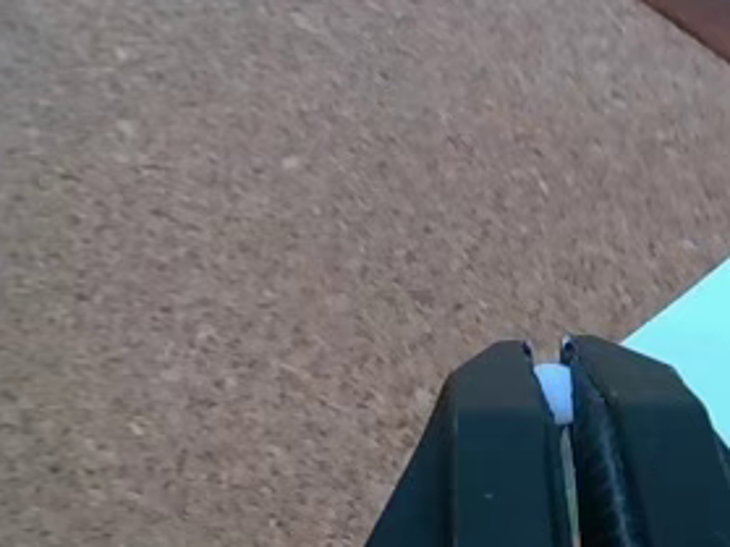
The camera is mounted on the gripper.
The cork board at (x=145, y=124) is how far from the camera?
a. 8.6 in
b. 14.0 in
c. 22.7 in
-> a
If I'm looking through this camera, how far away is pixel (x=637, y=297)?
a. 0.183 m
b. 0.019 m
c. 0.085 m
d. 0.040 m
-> a
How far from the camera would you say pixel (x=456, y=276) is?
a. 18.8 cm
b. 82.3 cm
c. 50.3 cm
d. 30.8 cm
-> a
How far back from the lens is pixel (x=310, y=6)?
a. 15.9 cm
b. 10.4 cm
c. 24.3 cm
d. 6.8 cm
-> c
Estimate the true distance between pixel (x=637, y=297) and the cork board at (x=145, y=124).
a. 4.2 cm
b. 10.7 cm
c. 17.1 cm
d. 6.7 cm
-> b
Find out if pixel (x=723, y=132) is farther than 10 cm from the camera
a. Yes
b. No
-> a
